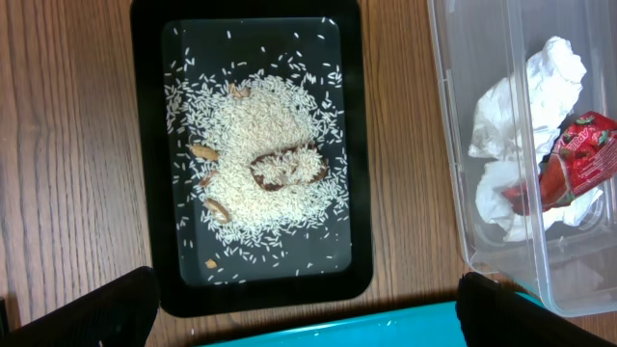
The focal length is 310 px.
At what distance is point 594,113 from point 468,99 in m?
0.137

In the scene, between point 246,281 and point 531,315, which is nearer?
point 531,315

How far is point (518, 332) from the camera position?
0.069 m

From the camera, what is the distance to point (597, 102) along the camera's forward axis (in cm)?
33.5

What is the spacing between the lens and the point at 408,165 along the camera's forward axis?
0.319 m

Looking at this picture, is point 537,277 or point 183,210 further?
point 183,210

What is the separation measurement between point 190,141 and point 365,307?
0.239 m

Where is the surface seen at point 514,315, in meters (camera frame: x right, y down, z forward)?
(0.046, 0.032, 0.070)

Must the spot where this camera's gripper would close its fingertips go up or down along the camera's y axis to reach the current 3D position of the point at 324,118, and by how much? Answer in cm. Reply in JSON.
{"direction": "up", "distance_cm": 8.9}

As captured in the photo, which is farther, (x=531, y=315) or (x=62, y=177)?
(x=62, y=177)

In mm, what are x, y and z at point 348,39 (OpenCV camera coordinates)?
(37, -132, 303)

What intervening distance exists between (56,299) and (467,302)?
0.346 metres

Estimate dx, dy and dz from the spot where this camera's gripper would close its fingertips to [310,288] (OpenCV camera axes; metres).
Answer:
(0.002, 0.078, 0.214)

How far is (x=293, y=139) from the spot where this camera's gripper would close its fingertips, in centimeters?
21.5

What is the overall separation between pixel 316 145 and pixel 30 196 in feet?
0.859

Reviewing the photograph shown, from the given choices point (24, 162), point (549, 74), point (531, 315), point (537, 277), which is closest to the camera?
point (531, 315)

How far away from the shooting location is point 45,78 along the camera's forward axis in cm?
27.4

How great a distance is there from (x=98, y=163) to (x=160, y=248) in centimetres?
9.5

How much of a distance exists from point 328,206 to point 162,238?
158 mm

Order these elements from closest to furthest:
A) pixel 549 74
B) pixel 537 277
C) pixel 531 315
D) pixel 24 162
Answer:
pixel 531 315 → pixel 537 277 → pixel 24 162 → pixel 549 74

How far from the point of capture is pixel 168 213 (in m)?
0.289

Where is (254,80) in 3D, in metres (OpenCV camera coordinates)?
(-0.052, -0.089, 0.293)

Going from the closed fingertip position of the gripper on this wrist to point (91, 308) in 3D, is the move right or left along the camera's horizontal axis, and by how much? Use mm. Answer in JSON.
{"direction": "left", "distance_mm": 46}

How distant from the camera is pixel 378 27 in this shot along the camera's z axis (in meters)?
0.309

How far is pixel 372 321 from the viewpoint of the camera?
31.7 cm

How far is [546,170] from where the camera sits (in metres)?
0.299

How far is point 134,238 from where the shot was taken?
0.289 m
